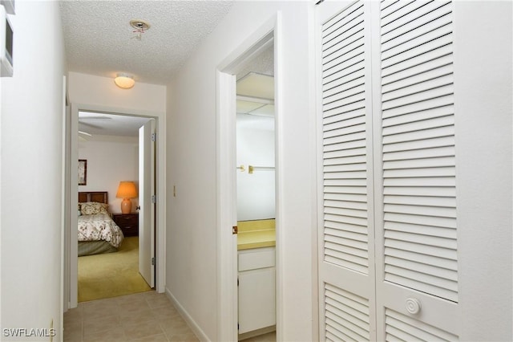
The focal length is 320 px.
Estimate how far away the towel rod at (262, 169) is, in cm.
336.5
